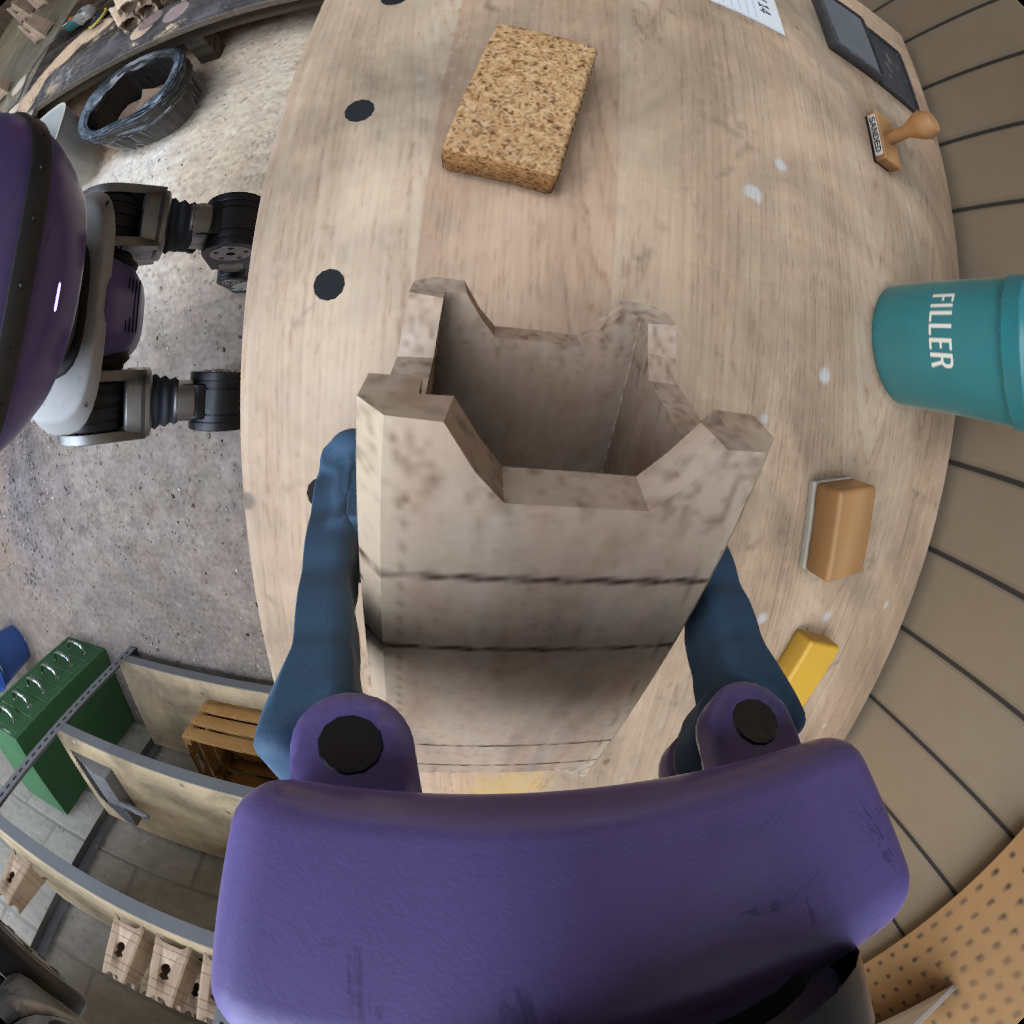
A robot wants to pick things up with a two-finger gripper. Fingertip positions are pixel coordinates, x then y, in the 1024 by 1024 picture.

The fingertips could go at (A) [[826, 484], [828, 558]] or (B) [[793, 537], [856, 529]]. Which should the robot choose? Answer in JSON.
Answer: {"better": "B", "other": "too_narrow"}

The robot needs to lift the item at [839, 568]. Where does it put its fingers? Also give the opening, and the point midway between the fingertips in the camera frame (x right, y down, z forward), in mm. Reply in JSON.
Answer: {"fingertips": [[813, 577], [833, 465]], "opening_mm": 89, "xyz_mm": [237, 9, 270]}

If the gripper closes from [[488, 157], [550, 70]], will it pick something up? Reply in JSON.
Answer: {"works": false, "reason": "too_narrow"}

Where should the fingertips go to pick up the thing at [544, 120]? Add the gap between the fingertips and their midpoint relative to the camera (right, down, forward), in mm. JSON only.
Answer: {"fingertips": [[451, 95], [589, 129]], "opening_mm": 84, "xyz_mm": [5, -232, 174]}

